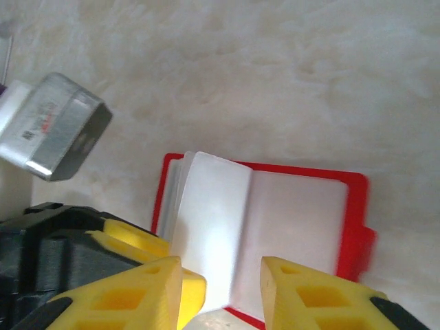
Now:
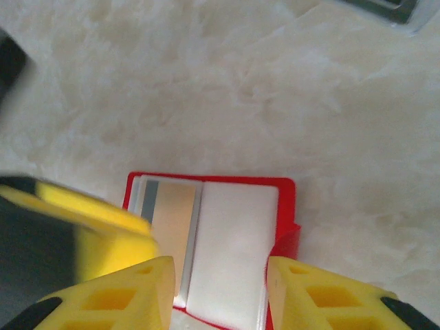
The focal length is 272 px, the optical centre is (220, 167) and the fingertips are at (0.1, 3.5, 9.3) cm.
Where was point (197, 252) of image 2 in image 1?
[247, 249]
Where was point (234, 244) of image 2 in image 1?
[290, 243]
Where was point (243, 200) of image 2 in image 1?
[302, 195]
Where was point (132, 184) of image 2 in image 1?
[168, 168]
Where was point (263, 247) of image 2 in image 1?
[326, 250]
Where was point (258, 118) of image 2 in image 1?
[320, 100]
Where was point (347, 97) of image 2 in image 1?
[437, 79]
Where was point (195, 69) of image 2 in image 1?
[244, 39]
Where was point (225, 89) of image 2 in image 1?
[280, 64]
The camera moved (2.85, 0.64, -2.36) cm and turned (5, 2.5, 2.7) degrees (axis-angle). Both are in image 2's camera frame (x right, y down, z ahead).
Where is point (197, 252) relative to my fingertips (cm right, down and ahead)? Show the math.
In image 1: (247, 249)
Lens distortion: small
With the camera's turn undone = (247, 249) rotated by (-5, -2.5, -2.7) degrees = (240, 274)
Shift in x = 240 - 197 = 43 px
Pixels from centre = 240 - 220 = 20 px
Depth = (focal length * move right - pixels from centre * move ahead) / shift = (272 * 2.85 - 20 * (-2.36)) / 43 = (775.2 - (-47.2)) / 43 = 822.4 / 43 = 19.1 cm
Right of the camera = (x - centre x) * depth / focal length = (197 - 220) * 19.1 / 272 = -1.6 cm
Down from the camera = (y - centre y) * depth / focal length = (252 - 167) * 19.1 / 272 = 6.0 cm
Offset = (right, down, depth) - fingertips = (-1.6, 6.0, 19.1) - (0.1, 3.5, 9.3) = (-1.7, 2.5, 9.8) cm
Between the fingers? no
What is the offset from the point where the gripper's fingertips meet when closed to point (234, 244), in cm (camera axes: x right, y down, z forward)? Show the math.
In image 1: (290, 243)
Lens distortion: small
With the camera's turn undone = (290, 243) rotated by (-5, -2.5, -2.7) degrees = (283, 265)
Shift in x = 283 - 234 = 49 px
Pixels from centre = 283 - 220 = 63 px
Depth = (focal length * move right - pixels from centre * move ahead) / shift = (272 * 2.85 - 63 * (-2.36)) / 49 = (775.2 - (-148.68)) / 49 = 923.88 / 49 = 18.9 cm
Right of the camera = (x - centre x) * depth / focal length = (234 - 220) * 18.9 / 272 = 1.0 cm
Down from the camera = (y - centre y) * depth / focal length = (244 - 167) * 18.9 / 272 = 5.4 cm
Offset = (right, down, depth) - fingertips = (1.0, 5.4, 18.9) - (0.1, 3.5, 9.3) = (0.9, 1.9, 9.6) cm
Between the fingers? no
